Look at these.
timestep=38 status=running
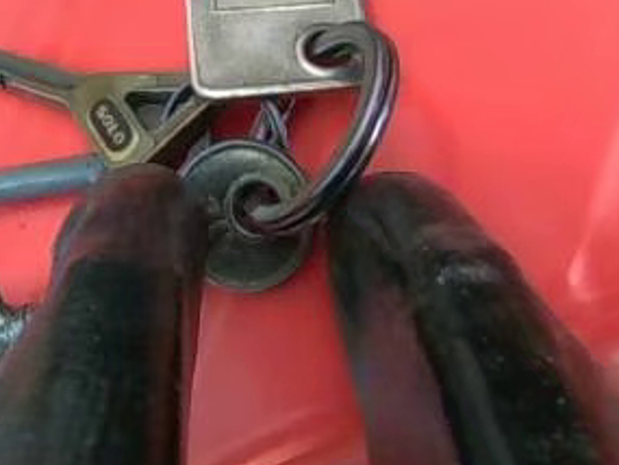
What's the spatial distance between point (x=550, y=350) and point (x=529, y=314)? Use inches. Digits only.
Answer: 0.2
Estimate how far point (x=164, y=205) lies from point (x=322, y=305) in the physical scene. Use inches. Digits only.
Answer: 1.3
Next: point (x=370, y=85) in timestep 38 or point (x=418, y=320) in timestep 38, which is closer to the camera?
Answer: point (x=418, y=320) in timestep 38
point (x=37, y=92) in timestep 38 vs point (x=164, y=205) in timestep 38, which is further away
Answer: point (x=37, y=92) in timestep 38
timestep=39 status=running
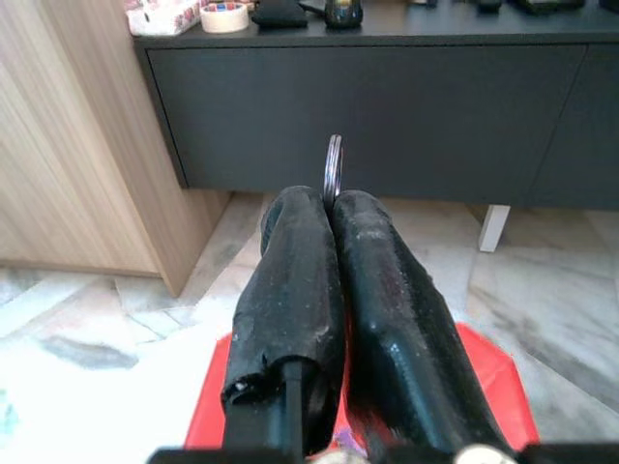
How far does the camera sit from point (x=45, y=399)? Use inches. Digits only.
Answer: 30.9
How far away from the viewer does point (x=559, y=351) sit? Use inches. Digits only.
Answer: 30.8
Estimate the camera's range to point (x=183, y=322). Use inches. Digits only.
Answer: 35.5
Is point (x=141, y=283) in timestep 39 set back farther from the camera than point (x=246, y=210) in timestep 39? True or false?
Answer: false
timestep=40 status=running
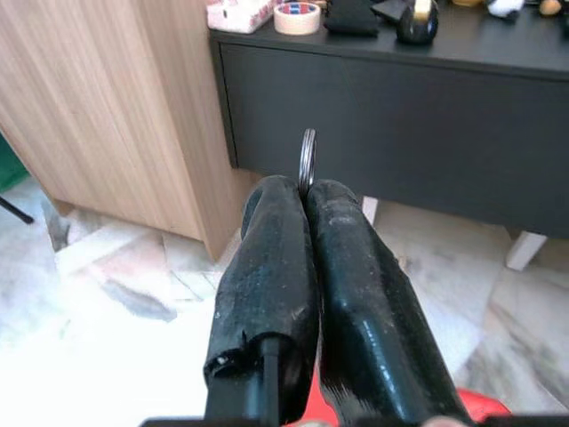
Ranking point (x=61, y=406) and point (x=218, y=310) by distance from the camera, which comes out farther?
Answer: point (x=61, y=406)
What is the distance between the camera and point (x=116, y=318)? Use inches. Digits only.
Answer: 35.0
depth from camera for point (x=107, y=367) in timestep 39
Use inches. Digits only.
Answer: 32.5
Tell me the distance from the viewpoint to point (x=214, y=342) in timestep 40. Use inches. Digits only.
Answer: 2.4
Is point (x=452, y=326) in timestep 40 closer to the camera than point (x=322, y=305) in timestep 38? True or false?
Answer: false
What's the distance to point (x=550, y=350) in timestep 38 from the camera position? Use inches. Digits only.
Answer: 2.6
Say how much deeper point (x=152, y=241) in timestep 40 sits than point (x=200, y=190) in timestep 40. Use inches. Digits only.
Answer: 8.9
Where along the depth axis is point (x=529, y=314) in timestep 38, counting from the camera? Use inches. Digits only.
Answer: 2.8
